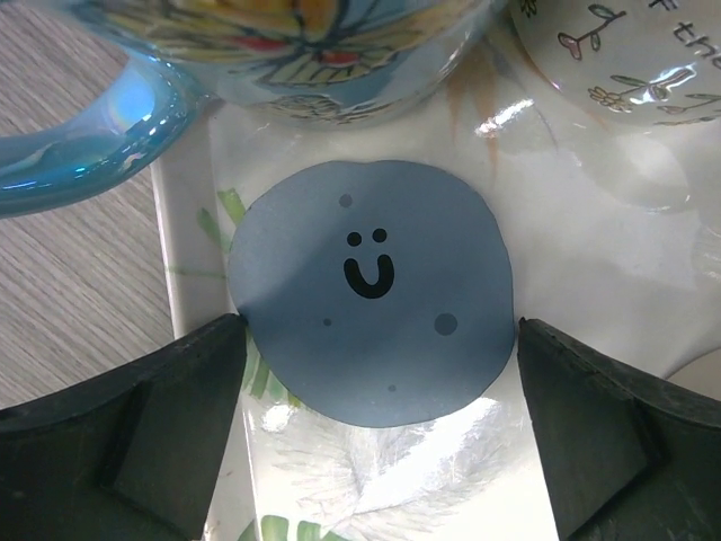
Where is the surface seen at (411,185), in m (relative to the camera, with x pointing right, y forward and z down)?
(0.015, 0.141, -0.025)

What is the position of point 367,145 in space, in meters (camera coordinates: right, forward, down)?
(0.002, 0.141, -0.036)

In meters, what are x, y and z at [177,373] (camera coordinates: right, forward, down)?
(-0.039, 0.105, 0.022)

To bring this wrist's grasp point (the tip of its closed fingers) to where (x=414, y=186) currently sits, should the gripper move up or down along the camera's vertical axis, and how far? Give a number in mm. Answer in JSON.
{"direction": "up", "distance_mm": 43}

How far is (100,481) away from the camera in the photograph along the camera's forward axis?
0.255 feet

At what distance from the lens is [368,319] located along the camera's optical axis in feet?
0.482

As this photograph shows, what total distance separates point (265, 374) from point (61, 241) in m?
0.075

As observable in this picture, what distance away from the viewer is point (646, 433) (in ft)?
0.243

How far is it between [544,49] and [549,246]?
0.056 metres

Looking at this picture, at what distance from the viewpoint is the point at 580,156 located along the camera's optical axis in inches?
5.51

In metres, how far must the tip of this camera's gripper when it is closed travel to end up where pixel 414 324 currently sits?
0.011

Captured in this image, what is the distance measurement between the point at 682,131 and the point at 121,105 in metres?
0.152

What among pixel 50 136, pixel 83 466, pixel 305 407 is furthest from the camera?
pixel 305 407

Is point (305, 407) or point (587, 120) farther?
point (305, 407)

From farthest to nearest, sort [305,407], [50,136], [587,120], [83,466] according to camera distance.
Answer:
1. [305,407]
2. [587,120]
3. [50,136]
4. [83,466]

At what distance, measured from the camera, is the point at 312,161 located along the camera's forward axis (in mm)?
143

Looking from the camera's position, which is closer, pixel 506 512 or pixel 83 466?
pixel 83 466

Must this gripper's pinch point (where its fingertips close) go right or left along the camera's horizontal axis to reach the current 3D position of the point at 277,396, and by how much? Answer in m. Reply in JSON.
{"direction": "left", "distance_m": 0.033}

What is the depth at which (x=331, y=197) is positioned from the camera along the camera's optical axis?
5.62 inches

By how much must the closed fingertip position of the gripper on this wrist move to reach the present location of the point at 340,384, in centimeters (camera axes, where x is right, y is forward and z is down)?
(-1.2, 0.2, 1.7)

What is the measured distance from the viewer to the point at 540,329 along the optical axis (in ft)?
0.427

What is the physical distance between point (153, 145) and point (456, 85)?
8.3 cm

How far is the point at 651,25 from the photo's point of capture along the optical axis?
79 mm

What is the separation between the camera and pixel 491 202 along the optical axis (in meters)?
0.143

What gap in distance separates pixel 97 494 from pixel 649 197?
0.154 meters

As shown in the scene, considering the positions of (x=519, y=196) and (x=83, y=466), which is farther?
(x=519, y=196)
